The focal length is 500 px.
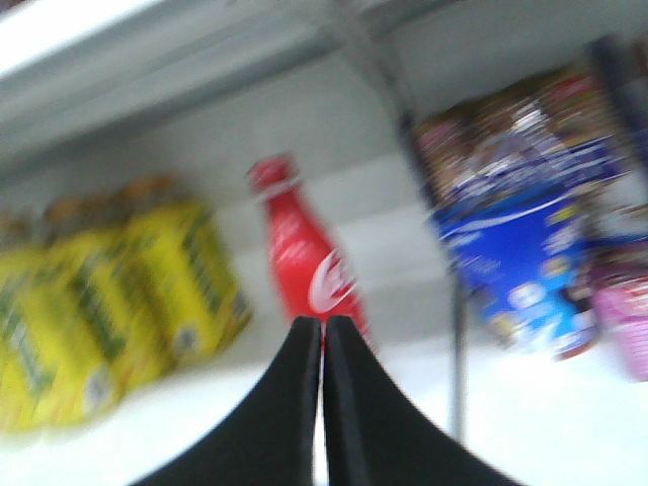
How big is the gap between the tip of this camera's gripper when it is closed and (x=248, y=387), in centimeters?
32.7

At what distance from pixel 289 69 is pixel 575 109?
0.30 meters

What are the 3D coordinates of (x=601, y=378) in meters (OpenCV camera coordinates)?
(0.156, 0.084, 0.282)

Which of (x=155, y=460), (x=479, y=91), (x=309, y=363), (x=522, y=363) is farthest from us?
(x=479, y=91)

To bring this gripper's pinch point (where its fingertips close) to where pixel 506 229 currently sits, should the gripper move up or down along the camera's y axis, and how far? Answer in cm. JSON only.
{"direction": "up", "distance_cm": 2.9}

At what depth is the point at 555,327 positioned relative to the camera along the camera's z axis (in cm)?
31.7

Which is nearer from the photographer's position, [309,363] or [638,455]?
[309,363]

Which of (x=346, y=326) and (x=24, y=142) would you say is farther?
(x=24, y=142)

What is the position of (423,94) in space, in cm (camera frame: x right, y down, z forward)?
(10.7, -14.1, 53.3)

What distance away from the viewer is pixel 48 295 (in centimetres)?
45.0

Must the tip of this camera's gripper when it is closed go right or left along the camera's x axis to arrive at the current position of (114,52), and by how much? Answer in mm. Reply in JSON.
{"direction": "left", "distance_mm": 110}

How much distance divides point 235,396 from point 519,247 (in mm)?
255

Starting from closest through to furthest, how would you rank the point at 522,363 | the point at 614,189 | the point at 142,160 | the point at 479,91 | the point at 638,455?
the point at 638,455
the point at 522,363
the point at 614,189
the point at 479,91
the point at 142,160

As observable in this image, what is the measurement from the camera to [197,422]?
0.39 m

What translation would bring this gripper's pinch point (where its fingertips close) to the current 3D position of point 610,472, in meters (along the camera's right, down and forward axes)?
(0.124, 0.076, 0.098)

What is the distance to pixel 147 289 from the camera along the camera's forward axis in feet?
1.73

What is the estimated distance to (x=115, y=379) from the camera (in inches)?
19.09

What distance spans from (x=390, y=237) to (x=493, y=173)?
0.577 ft

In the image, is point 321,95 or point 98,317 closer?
point 98,317

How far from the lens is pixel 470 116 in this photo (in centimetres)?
46.2

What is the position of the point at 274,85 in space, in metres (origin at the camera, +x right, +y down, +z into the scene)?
(-0.056, -0.165, 0.585)

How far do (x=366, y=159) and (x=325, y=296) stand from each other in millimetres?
292

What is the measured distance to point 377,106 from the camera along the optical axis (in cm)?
55.7

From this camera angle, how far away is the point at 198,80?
0.49 meters

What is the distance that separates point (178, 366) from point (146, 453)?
0.15 meters

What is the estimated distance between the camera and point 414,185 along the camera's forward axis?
567 millimetres

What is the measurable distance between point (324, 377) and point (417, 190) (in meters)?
0.49
